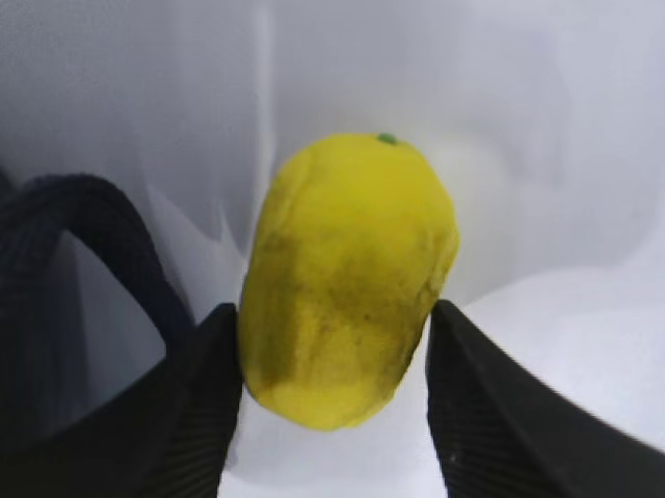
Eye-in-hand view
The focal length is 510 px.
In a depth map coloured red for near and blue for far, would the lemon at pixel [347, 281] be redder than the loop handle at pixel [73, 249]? Yes
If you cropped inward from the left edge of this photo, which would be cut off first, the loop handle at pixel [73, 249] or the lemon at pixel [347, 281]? The loop handle
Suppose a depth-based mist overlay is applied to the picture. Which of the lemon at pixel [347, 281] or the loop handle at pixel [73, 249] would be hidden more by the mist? The loop handle
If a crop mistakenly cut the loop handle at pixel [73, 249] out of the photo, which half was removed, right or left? Left
